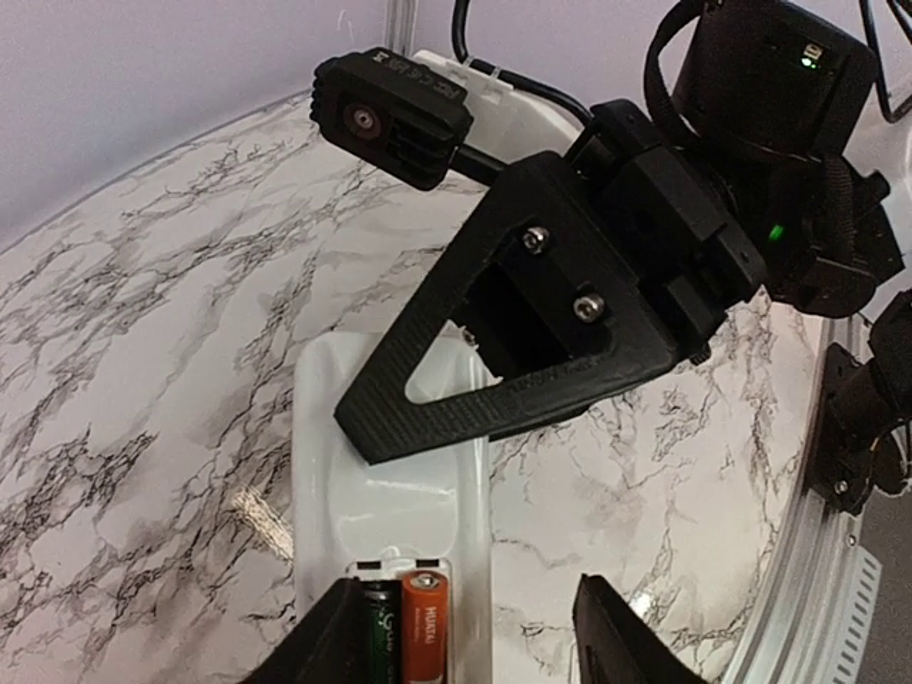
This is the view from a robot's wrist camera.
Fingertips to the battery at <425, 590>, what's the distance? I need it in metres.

0.011

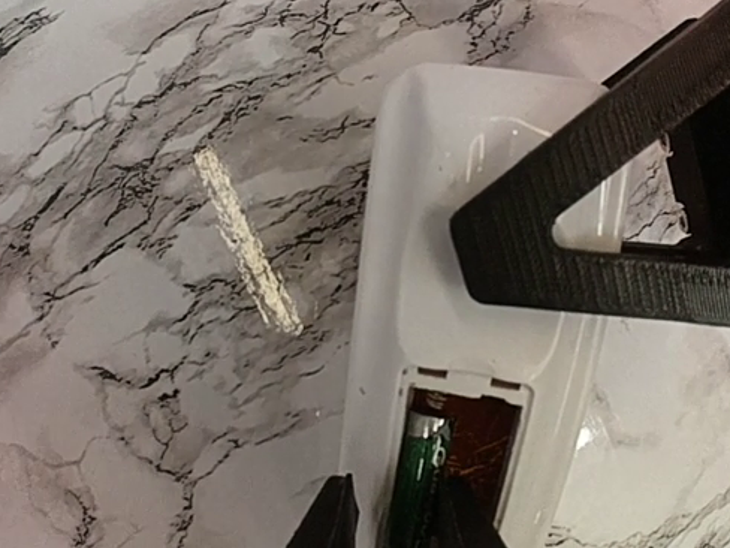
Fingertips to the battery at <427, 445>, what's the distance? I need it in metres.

0.015

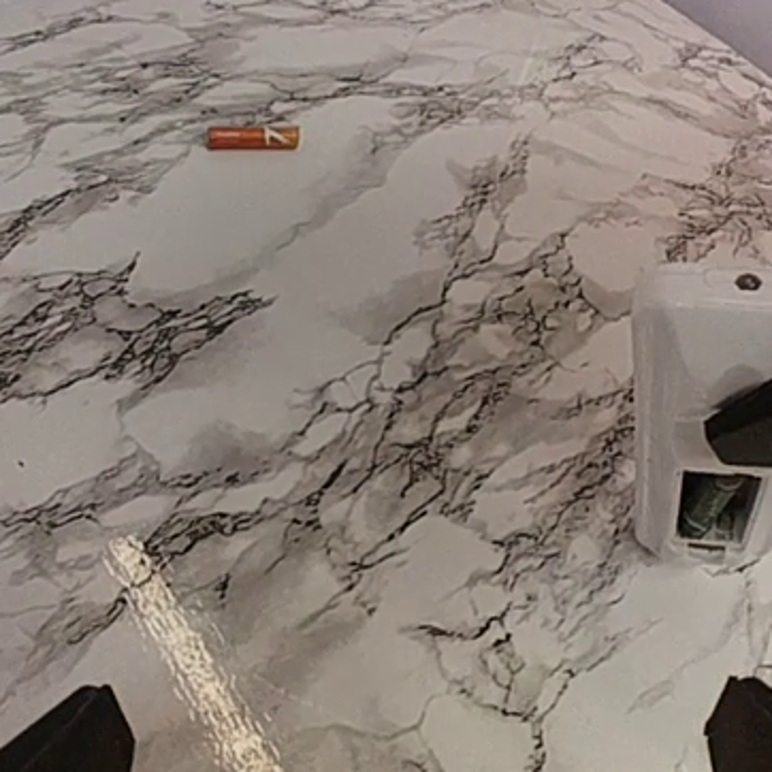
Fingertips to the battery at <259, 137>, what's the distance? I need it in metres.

0.287

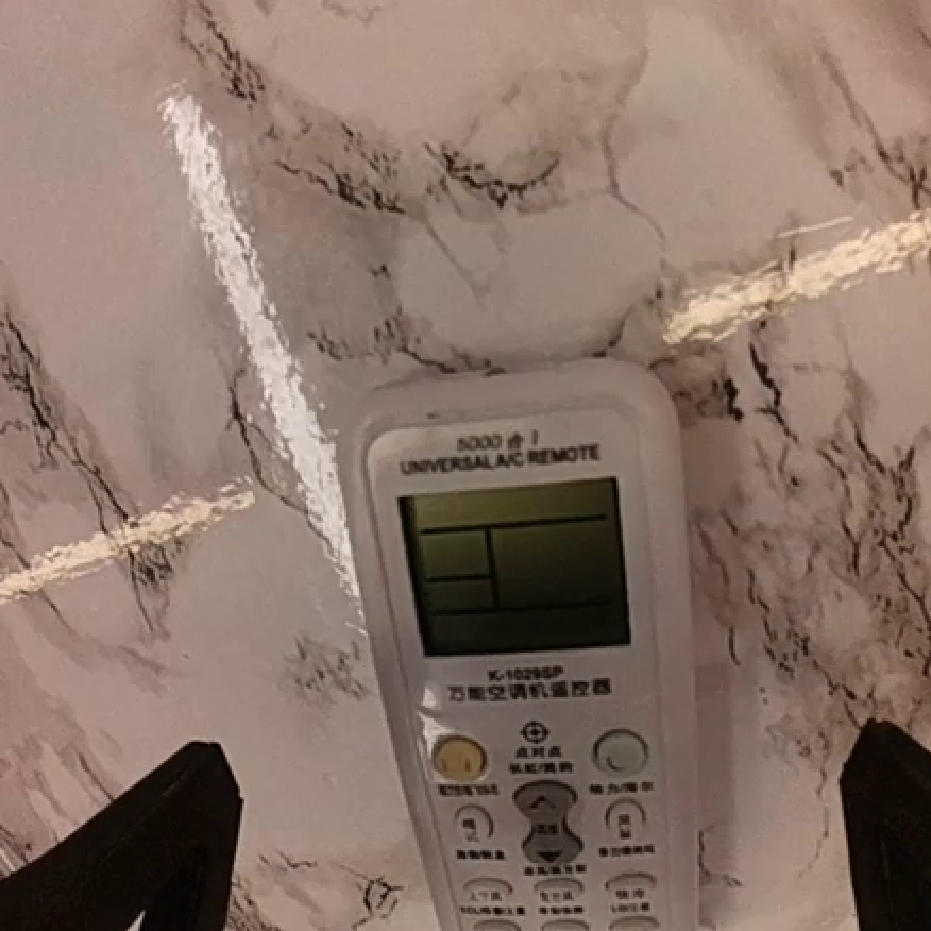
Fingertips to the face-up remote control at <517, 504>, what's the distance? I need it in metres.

0.041

